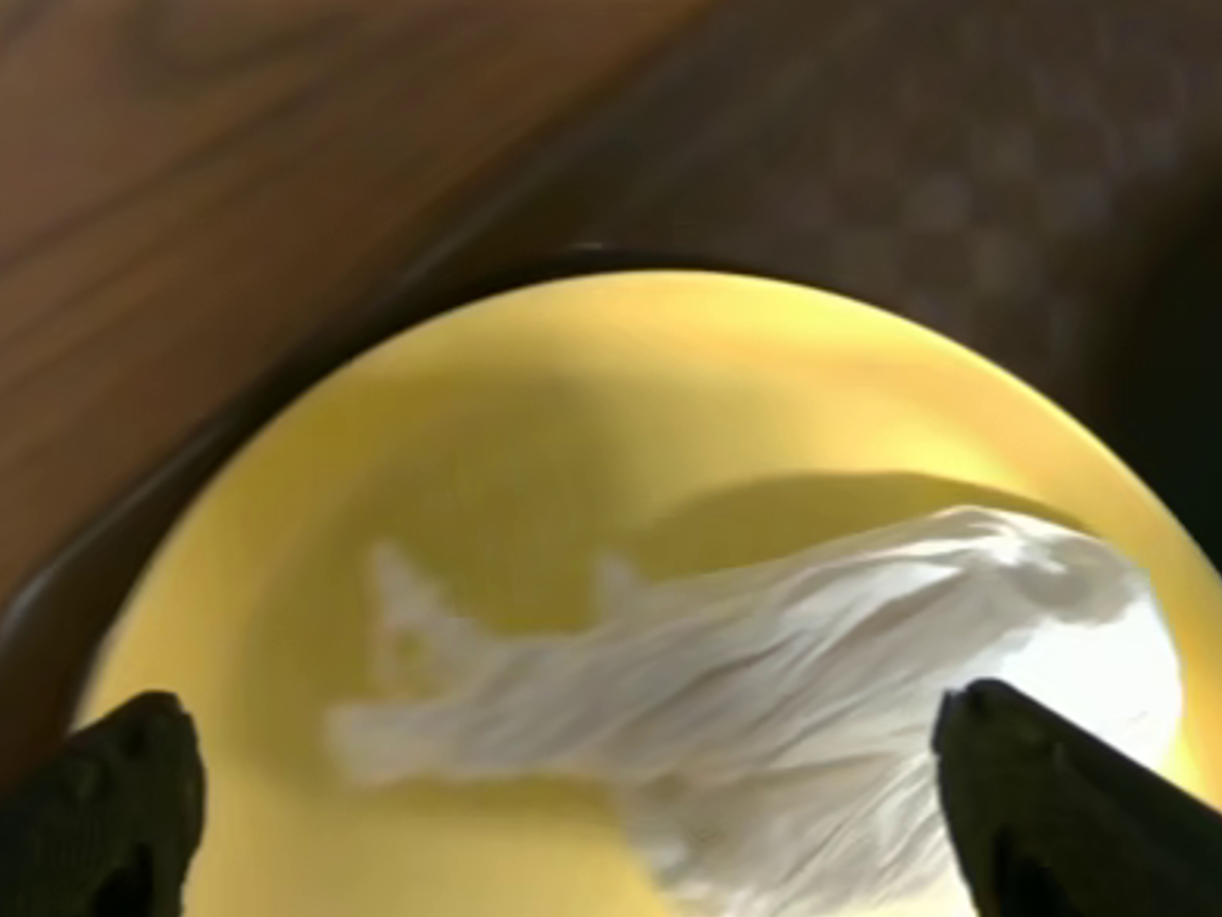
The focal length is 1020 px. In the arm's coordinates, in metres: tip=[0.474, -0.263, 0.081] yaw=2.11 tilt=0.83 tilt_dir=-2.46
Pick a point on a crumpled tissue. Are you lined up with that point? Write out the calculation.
Crumpled tissue: pixel (805, 693)
Where the gripper would land, going straight down: (610, 750)
Gap right in the image ≈ 0.027 m
Gap up in the image ≈ 0.007 m
Image right, in the arm's axes = (cos(yaw), sin(yaw)) = (cos(2.11), sin(2.11)) = (-0.513, 0.858)
Image up, in the arm's axes = (-sin(yaw), cos(yaw)) = (-0.858, -0.513)
Move = gap right × image right + gap up × image up = 0.027 × (-0.513, 0.858) + 0.007 × (-0.858, -0.513) = (-0.020, 0.020) m
Target = tip + move = (0.474, -0.263) + (-0.020, 0.020) = (0.454, -0.243) m
Length of the move = √((-0.020)² + 0.020²) = 0.028 m
Lined up (within 0.02 m)? 0.028 ≥ 0.02, so no
